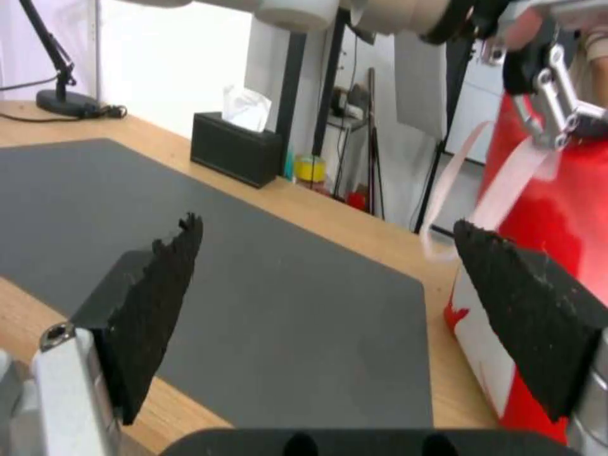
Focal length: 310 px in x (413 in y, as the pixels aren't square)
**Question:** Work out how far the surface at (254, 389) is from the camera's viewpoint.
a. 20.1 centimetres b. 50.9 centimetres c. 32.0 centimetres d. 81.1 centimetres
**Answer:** c

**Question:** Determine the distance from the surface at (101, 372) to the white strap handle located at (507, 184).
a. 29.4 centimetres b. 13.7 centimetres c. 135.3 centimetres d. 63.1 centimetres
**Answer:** a

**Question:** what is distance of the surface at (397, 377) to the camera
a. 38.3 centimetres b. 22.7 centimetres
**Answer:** a

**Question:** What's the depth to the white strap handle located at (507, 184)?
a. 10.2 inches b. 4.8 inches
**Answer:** a

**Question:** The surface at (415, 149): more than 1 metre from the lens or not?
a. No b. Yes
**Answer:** b

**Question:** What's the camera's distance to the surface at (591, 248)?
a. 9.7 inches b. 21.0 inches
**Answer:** a

